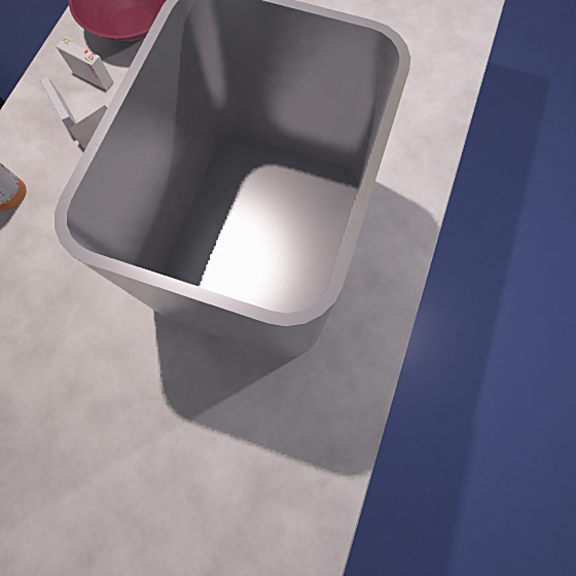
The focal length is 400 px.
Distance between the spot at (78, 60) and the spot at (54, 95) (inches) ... 2.2 in
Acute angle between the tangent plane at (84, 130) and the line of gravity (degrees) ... 90°
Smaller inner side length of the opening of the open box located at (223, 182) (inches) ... 7.6 in
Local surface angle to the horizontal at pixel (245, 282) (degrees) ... 0°
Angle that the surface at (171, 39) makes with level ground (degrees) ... 90°
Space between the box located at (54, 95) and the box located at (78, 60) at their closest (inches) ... 1.5 in
